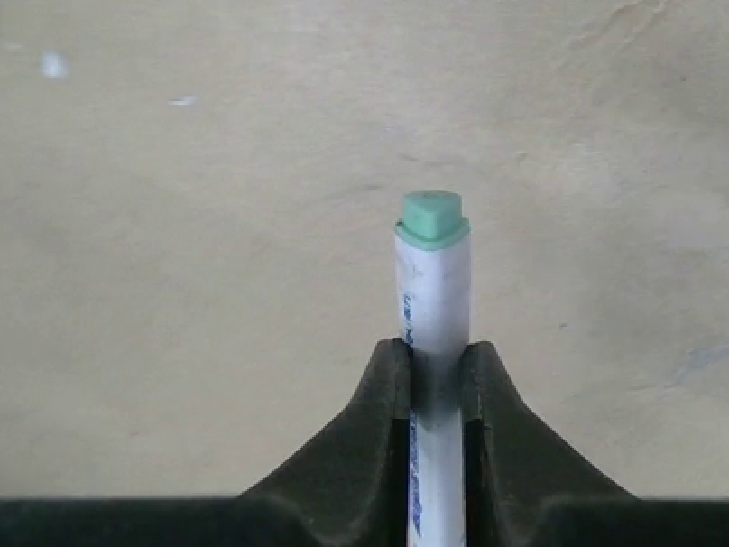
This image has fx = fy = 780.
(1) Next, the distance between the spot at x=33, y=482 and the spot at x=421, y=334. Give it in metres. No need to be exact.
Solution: Roughly 0.26 metres in a straight line.
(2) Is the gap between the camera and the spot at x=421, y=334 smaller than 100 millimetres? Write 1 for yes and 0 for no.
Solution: 0
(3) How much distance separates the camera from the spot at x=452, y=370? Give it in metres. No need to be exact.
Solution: That's 0.14 metres.
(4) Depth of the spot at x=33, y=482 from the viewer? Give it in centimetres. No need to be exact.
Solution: It's 34 centimetres away.
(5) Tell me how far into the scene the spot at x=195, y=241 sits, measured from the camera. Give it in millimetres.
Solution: The camera is 232 millimetres from the spot at x=195, y=241.
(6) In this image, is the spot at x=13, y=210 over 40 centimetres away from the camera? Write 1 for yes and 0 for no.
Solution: 0
